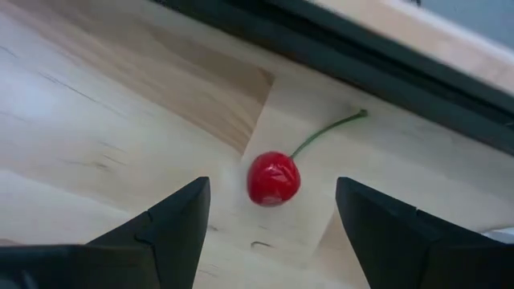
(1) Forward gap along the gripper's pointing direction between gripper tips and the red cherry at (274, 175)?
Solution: 0.3 inches
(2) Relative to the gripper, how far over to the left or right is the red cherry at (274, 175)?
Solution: left by 0.1 inches
